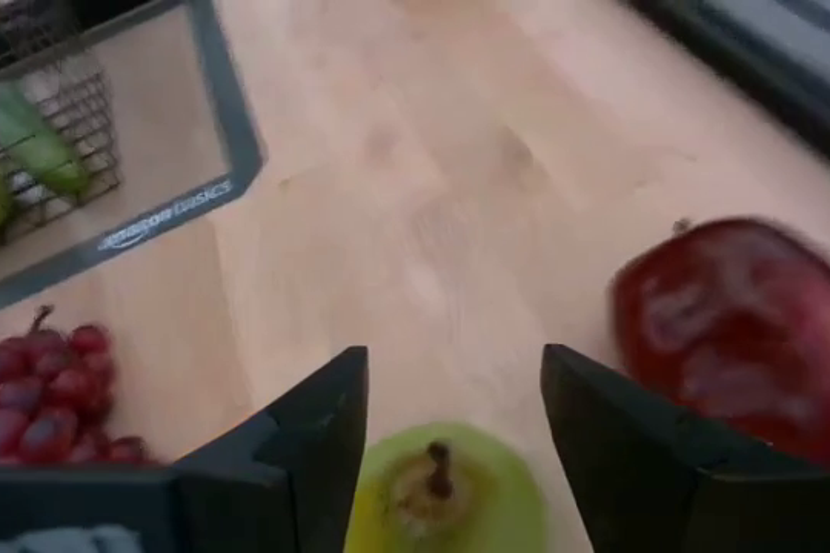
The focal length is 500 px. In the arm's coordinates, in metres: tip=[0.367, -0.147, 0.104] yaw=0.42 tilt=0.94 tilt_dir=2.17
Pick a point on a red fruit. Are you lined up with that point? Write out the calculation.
Red fruit: at (737, 338)
Spot straight below the gripper: (497, 465)
Error right in the picture ≈ 0.075 m
Error up in the picture ≈ 0.018 m
Picture right, in the arm's axes = (cos(yaw), sin(yaw)) = (cos(0.42), sin(0.42)) = (0.913, 0.408)
Picture up, in the arm's axes = (-sin(yaw), cos(yaw)) = (-0.408, 0.913)
Move = error right × picture right + error up × picture up = 0.075 × (0.913, 0.408) + 0.018 × (-0.408, 0.913) = (0.061, 0.047) m
Target = tip + move = (0.367, -0.147) + (0.061, 0.047) = (0.428, -0.100) m
Distance to move = √(0.061² + 0.047²) = 0.077 m
Lined up (within 0.02 m)? 0.077 ≥ 0.02, so no
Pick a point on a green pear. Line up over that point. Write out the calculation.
Green pear: at (441, 490)
Spot straight below the gripper: (497, 465)
Error right in the picture ≈ -0.022 m
Error up in the picture ≈ -0.010 m
Picture right, in the arm's axes = (cos(yaw), sin(yaw)) = (cos(0.42), sin(0.42)) = (0.913, 0.408)
Picture up, in the arm's axes = (-sin(yaw), cos(yaw)) = (-0.408, 0.913)
Move = error right × picture right + error up × picture up = -0.022 × (0.913, 0.408) + (-0.010) × (-0.408, 0.913) = (-0.016, -0.018) m
Target = tip + move = (0.367, -0.147) + (-0.016, -0.018) = (0.351, -0.165) m
Distance to move = √((-0.016)² + (-0.018)²) = 0.024 m
Lined up before moving (within 0.02 m)? 0.024 ≥ 0.02, so no
